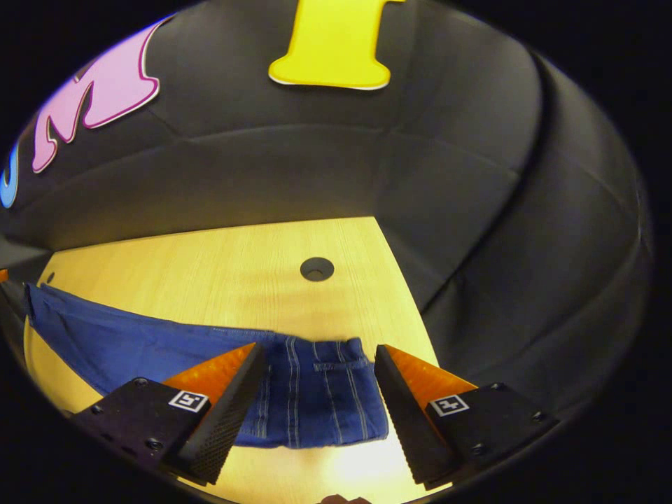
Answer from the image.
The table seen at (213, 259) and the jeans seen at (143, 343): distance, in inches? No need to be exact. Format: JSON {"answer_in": 8}
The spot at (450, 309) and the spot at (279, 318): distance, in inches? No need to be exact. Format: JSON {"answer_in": 19}
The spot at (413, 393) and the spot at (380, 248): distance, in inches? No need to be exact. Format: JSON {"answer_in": 12}
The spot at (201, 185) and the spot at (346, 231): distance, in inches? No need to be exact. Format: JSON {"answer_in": 11}
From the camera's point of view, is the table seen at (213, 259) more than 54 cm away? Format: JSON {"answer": false}
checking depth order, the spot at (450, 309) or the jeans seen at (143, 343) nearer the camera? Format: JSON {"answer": "jeans seen at (143, 343)"}
